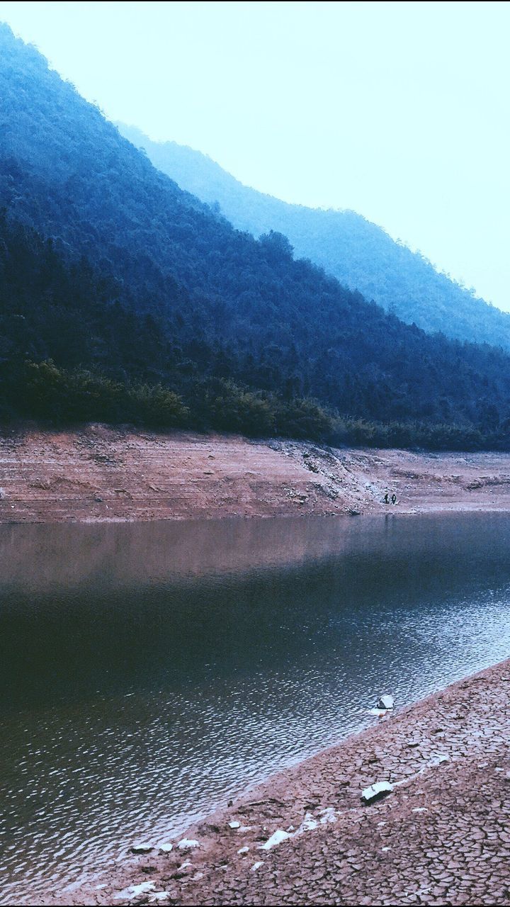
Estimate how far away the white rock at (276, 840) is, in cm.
773.8
